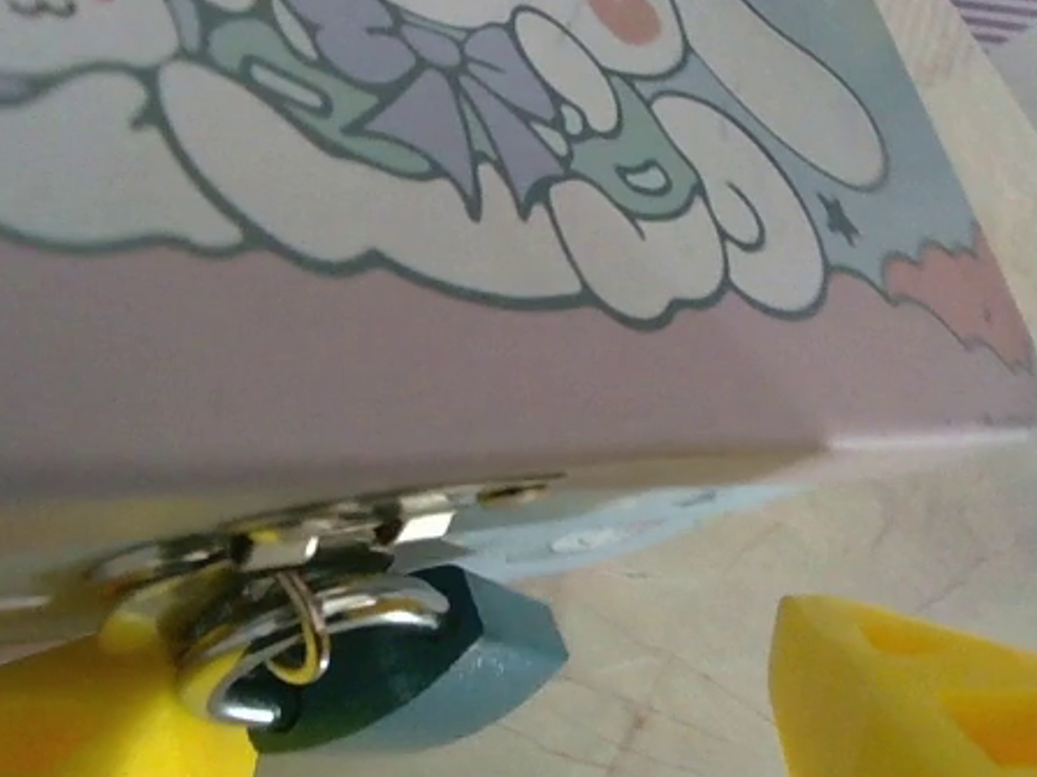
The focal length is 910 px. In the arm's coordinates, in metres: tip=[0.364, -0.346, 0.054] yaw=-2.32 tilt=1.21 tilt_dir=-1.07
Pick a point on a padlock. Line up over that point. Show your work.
Padlock: pixel (421, 673)
Going straight down, the gripper lands at: (519, 646)
Error right in the image ≈ -0.012 m
Error up in the image ≈ -0.005 m
Image right, in the arm's axes = (cos(yaw), sin(yaw)) = (cos(-2.32), sin(-2.32)) = (-0.681, -0.732)
Image up, in the arm's axes = (-sin(yaw), cos(yaw)) = (0.732, -0.681)
Move = error right × image right + error up × image up = -0.012 × (-0.681, -0.732) + (-0.005) × (0.732, -0.681) = (0.005, 0.012) m
Goal = tip + move = (0.364, -0.346) + (0.005, 0.012) = (0.369, -0.334) m
Distance to move = √(0.005² + 0.012²) = 0.013 m
Lined up before moving (within 0.02 m)? 0.013 < 0.02, so yes
